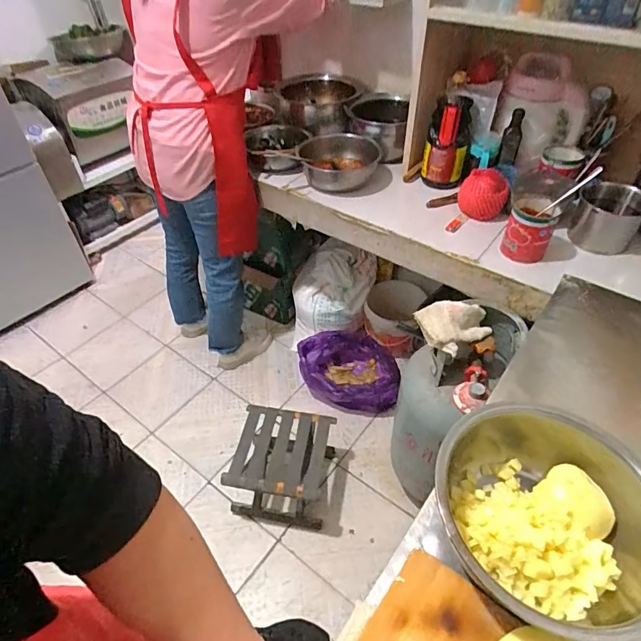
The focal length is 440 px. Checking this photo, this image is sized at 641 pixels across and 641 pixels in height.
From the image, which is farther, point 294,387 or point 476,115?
point 294,387

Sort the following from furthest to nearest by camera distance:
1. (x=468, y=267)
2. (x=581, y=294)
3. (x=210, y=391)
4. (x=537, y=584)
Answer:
(x=210, y=391) > (x=468, y=267) > (x=581, y=294) > (x=537, y=584)

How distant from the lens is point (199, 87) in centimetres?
121.4

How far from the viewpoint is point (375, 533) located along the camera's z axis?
131.4cm

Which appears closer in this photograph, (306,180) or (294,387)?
(306,180)

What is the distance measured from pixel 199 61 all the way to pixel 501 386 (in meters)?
1.126

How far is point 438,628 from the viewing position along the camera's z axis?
0.479 metres

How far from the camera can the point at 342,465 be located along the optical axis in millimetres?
1483

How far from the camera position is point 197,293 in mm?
1775

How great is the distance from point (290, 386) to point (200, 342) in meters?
0.498

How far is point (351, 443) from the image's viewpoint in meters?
1.546

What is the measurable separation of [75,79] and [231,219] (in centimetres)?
113.6

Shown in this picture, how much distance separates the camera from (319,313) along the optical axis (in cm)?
173.3

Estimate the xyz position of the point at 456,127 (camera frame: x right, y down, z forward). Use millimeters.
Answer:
(378, -534, 1218)

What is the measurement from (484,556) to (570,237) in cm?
86.6

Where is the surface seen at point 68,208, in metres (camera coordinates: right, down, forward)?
(-1.241, -0.554, 2.164)

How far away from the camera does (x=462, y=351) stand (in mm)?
997

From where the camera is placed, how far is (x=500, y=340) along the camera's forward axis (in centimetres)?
106.2

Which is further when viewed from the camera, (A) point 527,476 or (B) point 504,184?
(B) point 504,184

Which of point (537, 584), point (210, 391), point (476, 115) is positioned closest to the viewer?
point (537, 584)

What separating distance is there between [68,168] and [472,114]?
6.118 feet

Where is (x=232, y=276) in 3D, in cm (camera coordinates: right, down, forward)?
(-31.0, -15.6, 155.5)

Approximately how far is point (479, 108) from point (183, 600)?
1.262 m
